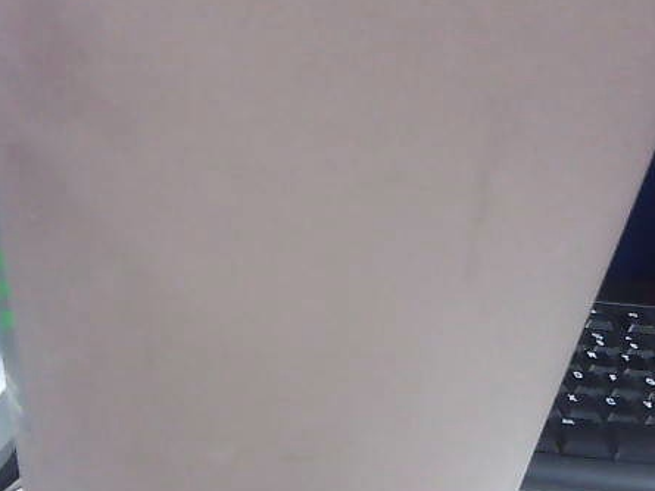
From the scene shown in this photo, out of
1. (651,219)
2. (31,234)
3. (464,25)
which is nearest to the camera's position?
(464,25)

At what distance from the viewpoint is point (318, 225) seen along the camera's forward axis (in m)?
0.115

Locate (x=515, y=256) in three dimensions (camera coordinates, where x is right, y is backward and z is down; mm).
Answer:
(35, -125, 2)

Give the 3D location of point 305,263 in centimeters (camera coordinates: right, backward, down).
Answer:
(-0.4, -11.7, 0.3)

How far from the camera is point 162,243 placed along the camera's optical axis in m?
0.118

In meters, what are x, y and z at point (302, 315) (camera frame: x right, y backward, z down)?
(-0.005, -0.122, 0.013)

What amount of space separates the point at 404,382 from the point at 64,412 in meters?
0.076

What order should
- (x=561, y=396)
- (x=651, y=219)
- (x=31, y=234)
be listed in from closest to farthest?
1. (x=31, y=234)
2. (x=561, y=396)
3. (x=651, y=219)

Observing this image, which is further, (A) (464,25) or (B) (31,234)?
(B) (31,234)

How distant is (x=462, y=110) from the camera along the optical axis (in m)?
0.109

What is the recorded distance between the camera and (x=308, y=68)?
0.104 meters

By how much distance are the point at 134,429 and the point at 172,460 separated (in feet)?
0.034

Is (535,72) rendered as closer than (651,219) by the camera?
Yes

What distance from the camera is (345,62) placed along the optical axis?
10.4cm

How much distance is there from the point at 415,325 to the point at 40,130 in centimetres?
7.7

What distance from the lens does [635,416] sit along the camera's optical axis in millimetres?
297

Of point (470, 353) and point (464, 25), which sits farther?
point (470, 353)

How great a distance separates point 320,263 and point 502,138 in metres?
0.037

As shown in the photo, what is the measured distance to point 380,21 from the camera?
0.334ft

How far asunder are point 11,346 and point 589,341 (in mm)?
285

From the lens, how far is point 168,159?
0.367ft

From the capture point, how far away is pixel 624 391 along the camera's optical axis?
0.312m

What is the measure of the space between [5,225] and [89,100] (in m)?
0.042
